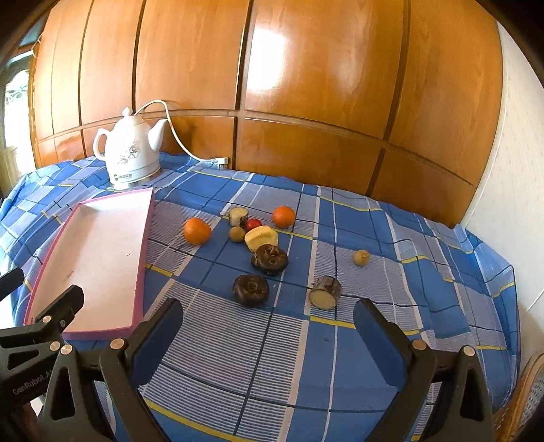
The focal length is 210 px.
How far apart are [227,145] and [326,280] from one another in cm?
45.3

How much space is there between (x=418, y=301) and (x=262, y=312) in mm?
245

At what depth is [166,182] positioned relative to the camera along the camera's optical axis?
447 mm

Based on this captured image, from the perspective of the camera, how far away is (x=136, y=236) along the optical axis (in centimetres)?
28.6

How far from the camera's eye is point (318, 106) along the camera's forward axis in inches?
16.41

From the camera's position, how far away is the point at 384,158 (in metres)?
0.45

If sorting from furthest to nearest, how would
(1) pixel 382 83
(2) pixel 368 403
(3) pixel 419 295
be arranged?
1. (1) pixel 382 83
2. (3) pixel 419 295
3. (2) pixel 368 403

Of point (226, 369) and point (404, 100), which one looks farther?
point (404, 100)

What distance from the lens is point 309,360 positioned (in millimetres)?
185

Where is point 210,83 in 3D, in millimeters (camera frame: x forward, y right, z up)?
(419, -150, 400)

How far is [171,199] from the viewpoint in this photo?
15.04 inches

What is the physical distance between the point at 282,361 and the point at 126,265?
0.23 m

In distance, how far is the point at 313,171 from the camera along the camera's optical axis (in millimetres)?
523

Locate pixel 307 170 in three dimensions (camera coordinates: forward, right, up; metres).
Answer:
(0.524, 0.104, 0.176)

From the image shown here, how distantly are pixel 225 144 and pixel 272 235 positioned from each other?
0.35m

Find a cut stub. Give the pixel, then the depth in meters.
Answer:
(325, 292), 0.224 meters

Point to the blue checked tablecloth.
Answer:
[340, 356]

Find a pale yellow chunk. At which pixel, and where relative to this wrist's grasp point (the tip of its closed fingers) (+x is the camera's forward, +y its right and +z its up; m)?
[261, 238], offset (0.176, -0.010, 0.036)

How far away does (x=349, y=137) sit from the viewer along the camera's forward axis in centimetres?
44.8

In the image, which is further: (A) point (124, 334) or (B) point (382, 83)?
(B) point (382, 83)
